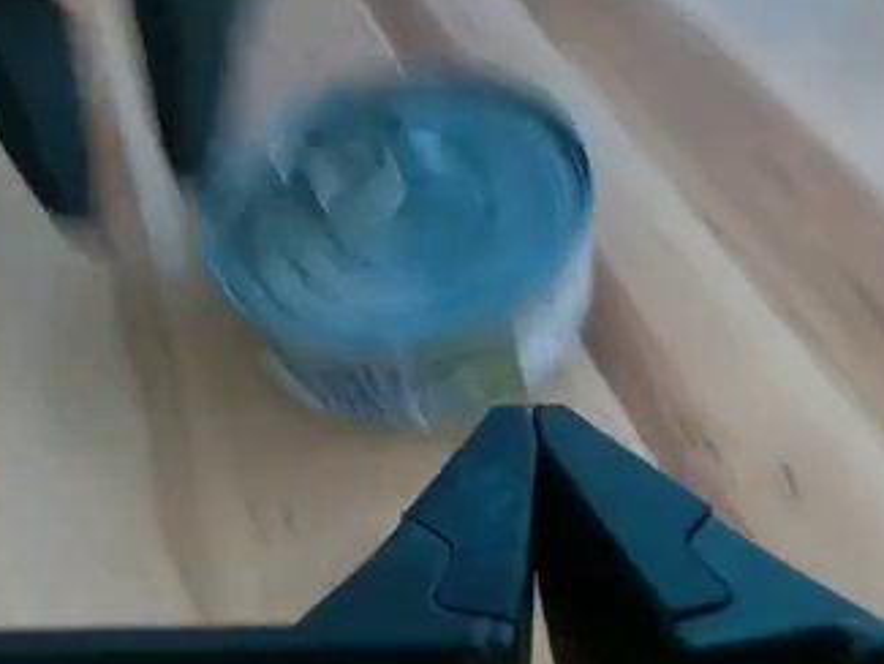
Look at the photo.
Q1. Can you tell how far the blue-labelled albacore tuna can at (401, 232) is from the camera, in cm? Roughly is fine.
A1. The blue-labelled albacore tuna can at (401, 232) sits about 18 cm away.

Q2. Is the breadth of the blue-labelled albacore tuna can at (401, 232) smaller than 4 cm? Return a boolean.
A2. false

